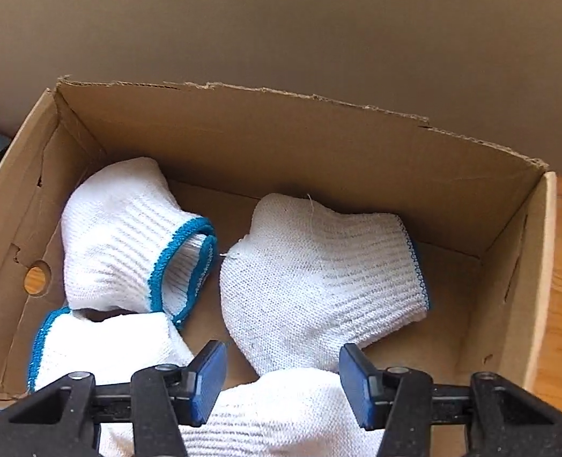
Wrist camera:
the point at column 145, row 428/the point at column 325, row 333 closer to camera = the point at column 145, row 428
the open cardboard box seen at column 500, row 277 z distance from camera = 0.17 m
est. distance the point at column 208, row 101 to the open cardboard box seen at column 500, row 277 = 0.17 m
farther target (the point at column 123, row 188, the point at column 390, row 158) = the point at column 123, row 188
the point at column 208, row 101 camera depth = 0.19 m
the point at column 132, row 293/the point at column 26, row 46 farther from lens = the point at column 26, row 46
